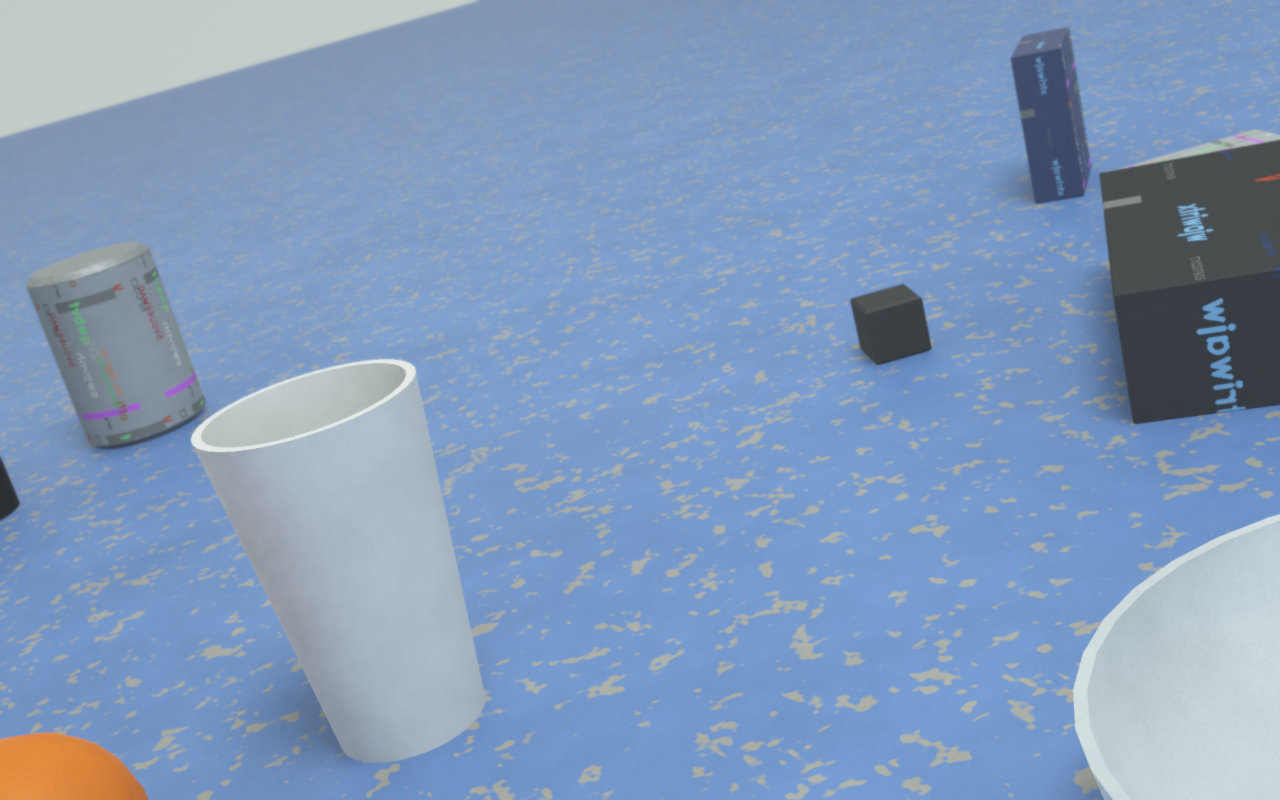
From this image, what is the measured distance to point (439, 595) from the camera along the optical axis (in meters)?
0.47

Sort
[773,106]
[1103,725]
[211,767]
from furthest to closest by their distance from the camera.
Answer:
[773,106] > [211,767] > [1103,725]

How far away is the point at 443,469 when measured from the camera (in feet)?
2.39

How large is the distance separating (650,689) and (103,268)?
53.4 cm

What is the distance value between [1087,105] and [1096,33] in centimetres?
32.5

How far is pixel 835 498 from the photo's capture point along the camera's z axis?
583mm

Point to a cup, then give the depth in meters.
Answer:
[353, 550], 0.449 meters

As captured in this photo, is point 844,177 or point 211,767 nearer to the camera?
point 211,767

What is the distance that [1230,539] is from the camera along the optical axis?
0.38m

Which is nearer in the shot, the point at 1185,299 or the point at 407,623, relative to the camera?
the point at 407,623

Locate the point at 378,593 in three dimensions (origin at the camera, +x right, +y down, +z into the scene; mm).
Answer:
(-79, 58, 457)

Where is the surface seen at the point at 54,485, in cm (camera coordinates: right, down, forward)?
(-33.7, 4.9, 87.3)

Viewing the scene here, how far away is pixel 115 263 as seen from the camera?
2.898 feet

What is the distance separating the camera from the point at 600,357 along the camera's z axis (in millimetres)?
838

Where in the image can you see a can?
[117, 345]

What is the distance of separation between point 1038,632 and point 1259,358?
0.558 ft

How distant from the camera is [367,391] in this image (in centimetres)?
49.6

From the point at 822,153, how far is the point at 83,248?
0.99m

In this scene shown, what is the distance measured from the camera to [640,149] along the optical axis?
1452 millimetres
